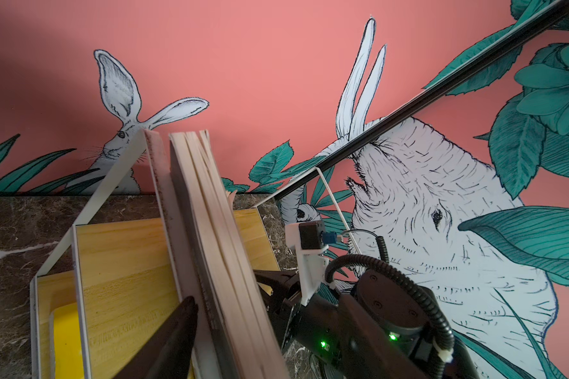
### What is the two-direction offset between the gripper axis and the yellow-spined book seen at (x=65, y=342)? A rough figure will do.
10 inches to the left and 8 inches down.

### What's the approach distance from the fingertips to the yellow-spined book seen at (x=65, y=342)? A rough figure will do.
Around 4 inches.

